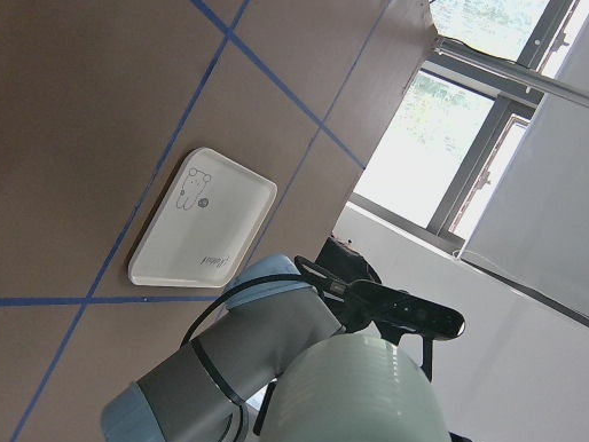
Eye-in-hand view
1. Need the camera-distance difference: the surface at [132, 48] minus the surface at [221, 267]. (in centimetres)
About -42.0 cm.
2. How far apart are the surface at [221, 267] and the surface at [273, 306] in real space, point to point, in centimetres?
About 49.9 cm.
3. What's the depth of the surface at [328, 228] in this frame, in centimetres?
About 141.1 cm.
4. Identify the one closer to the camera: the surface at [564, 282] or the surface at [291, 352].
The surface at [291, 352].
